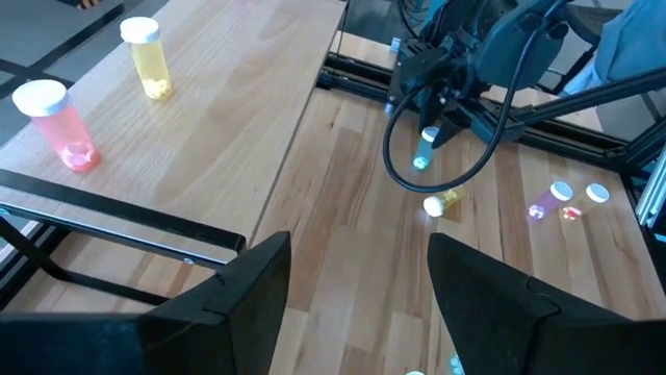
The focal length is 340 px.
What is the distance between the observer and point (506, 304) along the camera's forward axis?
0.068 meters

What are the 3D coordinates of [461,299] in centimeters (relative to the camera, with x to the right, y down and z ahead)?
(3.2, 2.8, 8.5)

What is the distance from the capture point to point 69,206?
8.95 inches

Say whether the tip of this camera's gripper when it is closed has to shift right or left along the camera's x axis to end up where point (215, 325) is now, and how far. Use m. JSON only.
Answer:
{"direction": "left", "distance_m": 0.029}

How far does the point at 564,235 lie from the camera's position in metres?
0.474

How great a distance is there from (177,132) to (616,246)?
58.8 cm

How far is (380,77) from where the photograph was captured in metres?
0.599

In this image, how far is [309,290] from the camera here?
1.220ft

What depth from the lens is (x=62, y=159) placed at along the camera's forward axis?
0.787 ft

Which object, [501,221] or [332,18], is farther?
[501,221]

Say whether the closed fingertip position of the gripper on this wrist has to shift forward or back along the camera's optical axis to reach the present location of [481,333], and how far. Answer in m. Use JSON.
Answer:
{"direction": "back", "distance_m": 0.033}

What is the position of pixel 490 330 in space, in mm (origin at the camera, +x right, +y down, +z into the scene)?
(34, 31, 73)

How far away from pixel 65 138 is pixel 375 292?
315 millimetres

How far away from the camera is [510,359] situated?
67 mm

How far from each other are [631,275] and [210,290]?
584 millimetres

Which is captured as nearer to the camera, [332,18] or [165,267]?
[165,267]

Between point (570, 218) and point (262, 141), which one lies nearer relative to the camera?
point (262, 141)

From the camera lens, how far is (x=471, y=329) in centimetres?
8.1

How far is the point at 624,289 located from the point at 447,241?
1.651ft

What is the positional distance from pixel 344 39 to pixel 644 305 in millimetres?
638

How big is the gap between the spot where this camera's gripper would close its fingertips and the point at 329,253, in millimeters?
298

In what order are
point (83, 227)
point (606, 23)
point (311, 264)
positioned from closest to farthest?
point (83, 227) → point (311, 264) → point (606, 23)

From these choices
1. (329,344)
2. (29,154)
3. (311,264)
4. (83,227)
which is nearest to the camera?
(83,227)

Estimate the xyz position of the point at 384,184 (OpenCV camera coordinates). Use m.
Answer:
(0.070, -0.008, 0.477)

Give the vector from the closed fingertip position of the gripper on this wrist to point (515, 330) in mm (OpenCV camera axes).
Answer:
(25, 8, -44)

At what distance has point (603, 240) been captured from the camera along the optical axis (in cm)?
48.2

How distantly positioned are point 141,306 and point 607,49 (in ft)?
6.581
